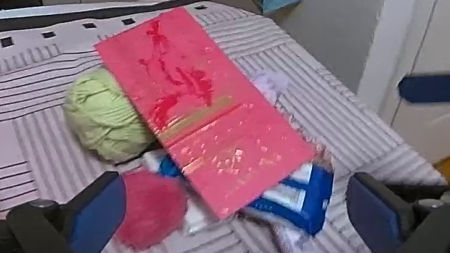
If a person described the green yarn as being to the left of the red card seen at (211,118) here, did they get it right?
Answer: yes
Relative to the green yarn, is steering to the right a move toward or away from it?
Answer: away from
